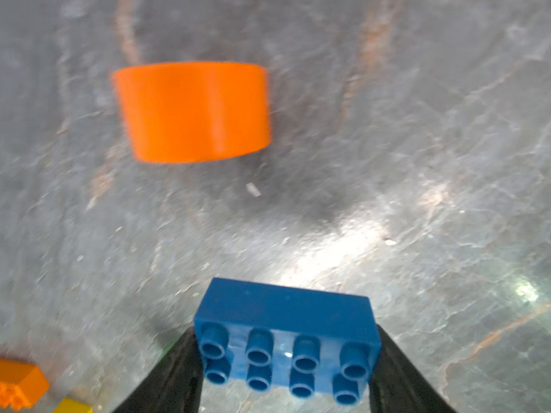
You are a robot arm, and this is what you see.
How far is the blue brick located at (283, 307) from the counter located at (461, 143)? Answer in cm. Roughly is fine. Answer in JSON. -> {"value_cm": 11}
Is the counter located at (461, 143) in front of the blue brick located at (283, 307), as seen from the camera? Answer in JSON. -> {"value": false}
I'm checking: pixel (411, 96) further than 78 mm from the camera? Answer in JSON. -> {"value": true}
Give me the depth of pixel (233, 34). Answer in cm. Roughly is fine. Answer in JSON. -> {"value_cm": 10}
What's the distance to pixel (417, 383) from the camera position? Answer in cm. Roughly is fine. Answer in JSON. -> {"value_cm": 6}
